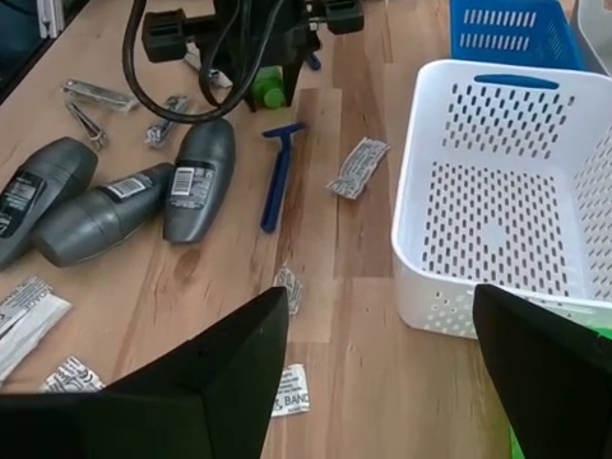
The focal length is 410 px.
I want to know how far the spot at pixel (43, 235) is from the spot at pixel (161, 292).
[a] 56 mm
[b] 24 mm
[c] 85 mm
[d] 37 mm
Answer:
[c]
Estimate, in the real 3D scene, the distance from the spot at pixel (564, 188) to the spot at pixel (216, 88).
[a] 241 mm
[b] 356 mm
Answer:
[b]
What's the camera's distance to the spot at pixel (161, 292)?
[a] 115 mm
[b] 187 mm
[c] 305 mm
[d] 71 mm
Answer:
[c]
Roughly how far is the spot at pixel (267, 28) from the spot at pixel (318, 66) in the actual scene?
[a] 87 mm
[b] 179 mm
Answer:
[b]
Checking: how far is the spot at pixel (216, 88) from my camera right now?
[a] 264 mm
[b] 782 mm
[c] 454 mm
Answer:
[c]
